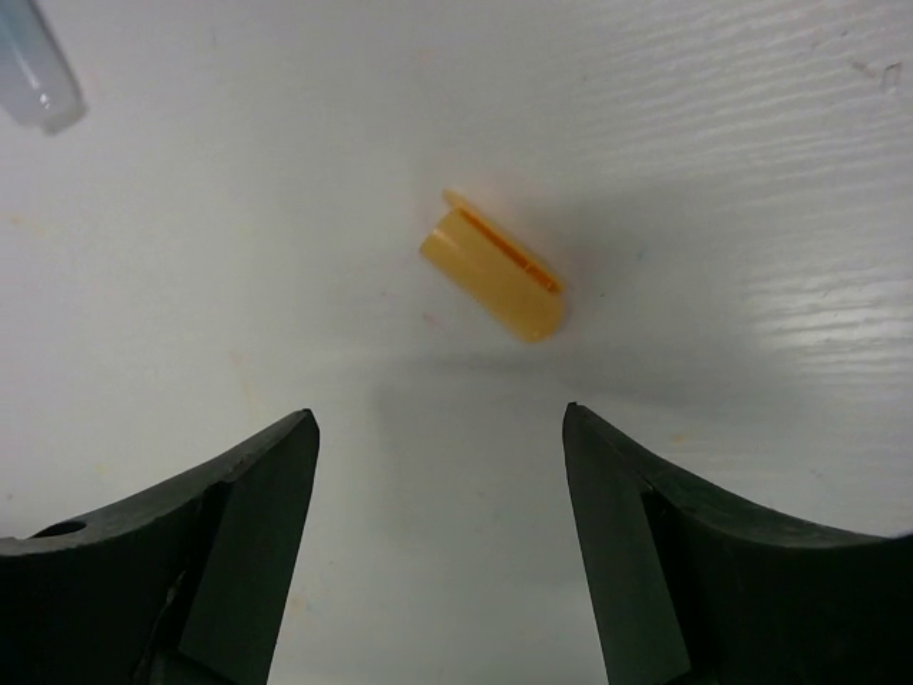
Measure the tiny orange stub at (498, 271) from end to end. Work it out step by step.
Real span ~ 4.4 cm
Opposite edges: (439, 221), (560, 325)
Span in pixels = sqrt((560 - 439)**2 + (325 - 221)**2) = 160 px
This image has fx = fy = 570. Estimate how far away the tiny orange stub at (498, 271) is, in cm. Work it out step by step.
Depth = focal length * real span / span in pixels = 570 * 4.4 / 160 = 15.7 cm
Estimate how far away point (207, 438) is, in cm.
22.0
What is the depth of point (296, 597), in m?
0.246
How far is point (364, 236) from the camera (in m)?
0.167
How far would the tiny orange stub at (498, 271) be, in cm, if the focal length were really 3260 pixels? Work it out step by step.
Depth = focal length * real span / span in pixels = 3260 * 4.4 / 160 = 89.7 cm
